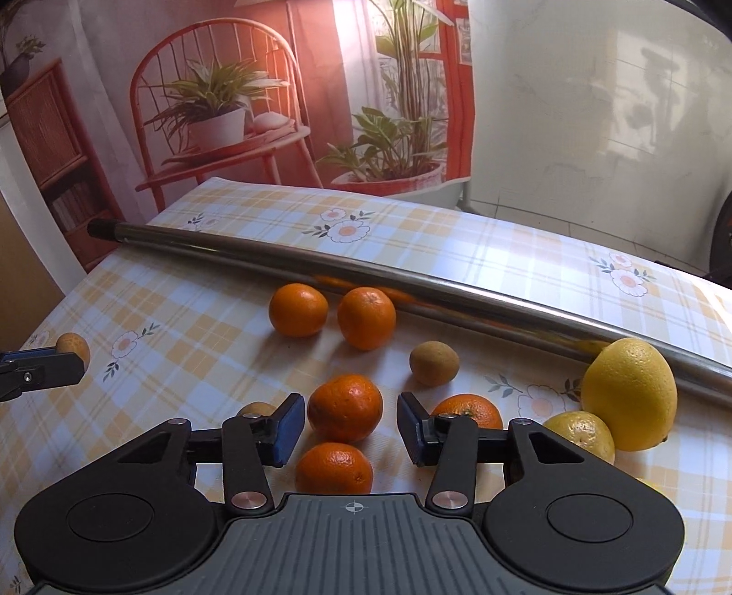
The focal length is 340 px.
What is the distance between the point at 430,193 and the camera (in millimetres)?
986

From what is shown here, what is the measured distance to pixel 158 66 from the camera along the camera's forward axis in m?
0.518

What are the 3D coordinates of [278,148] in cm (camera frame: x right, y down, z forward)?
(-18.0, -42.9, 76.7)

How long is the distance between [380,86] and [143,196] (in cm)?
67.4

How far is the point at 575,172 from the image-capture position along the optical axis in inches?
37.15

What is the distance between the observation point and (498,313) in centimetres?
19.4

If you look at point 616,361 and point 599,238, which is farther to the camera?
point 599,238

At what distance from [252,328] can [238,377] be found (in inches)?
1.70

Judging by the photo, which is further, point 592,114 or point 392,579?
point 592,114

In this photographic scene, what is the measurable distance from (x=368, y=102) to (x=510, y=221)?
69.2 centimetres

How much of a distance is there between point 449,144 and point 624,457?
973 millimetres

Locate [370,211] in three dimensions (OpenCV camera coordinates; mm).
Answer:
(21, -114, 345)

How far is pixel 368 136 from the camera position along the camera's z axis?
32.26 inches

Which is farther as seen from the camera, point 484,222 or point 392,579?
point 484,222

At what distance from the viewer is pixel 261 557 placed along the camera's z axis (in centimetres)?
4.3

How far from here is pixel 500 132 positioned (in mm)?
978

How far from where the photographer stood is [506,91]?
861 mm

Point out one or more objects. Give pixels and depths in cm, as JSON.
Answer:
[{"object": "pole", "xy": [412, 279], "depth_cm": 21.7}, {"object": "orange", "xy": [344, 408], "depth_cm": 15.7}, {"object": "big lemon", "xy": [630, 394], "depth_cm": 11.9}]
